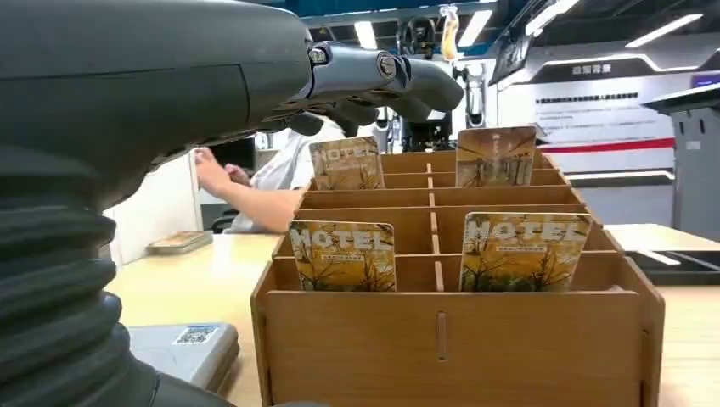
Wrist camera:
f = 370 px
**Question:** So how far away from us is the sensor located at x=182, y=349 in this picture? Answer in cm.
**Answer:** 22.0

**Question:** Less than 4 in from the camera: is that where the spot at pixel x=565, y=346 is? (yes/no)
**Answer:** no

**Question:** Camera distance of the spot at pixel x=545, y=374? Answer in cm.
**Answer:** 18.0

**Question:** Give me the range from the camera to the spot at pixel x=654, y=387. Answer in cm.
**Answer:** 16.8

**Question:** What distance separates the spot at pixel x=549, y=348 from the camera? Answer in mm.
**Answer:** 179

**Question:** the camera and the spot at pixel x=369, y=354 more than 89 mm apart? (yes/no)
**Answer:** yes

